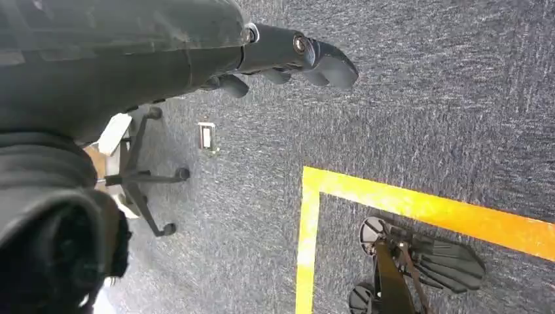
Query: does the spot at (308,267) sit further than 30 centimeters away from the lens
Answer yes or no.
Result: yes
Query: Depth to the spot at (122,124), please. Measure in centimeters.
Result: ~88.3 centimeters
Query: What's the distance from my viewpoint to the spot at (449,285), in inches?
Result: ~15.5 inches
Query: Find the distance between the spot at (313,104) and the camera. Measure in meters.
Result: ~0.518 meters
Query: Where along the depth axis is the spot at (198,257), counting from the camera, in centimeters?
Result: ~80.7 centimeters
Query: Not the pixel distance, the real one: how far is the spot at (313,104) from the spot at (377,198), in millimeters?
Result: ~200 millimeters
